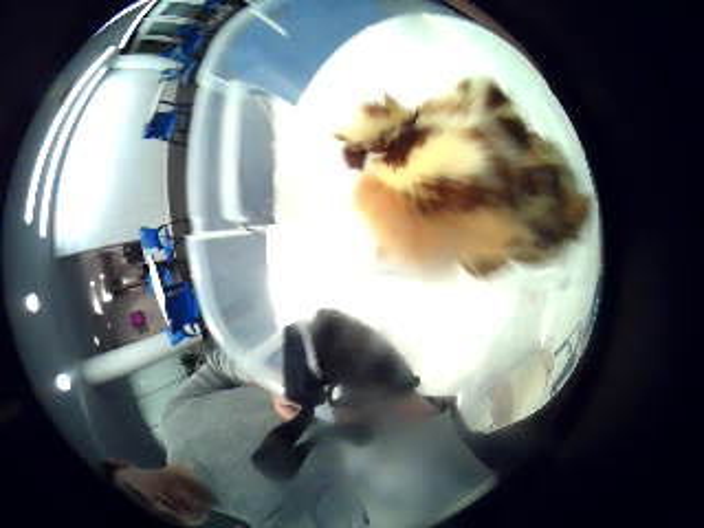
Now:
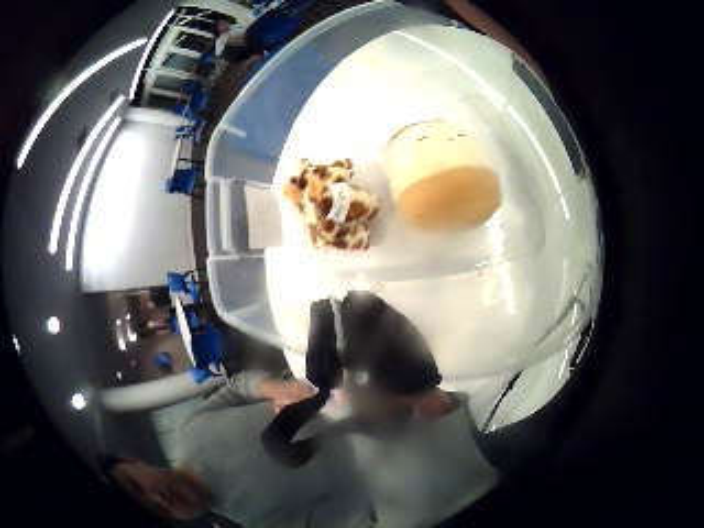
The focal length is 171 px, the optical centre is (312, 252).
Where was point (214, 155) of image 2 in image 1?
[225, 48]
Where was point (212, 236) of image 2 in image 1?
[200, 188]
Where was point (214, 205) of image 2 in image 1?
[210, 127]
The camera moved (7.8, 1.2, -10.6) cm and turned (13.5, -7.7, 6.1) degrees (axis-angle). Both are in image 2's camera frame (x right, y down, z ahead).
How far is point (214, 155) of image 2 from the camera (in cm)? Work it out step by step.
Same point in image 1: (225, 48)
Lens distortion: too large to triangulate
Estimated depth ≈ 22.4 cm
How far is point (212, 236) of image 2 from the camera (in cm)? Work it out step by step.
Same point in image 1: (200, 188)
Lens distortion: too large to triangulate
Estimated depth ≈ 21.6 cm
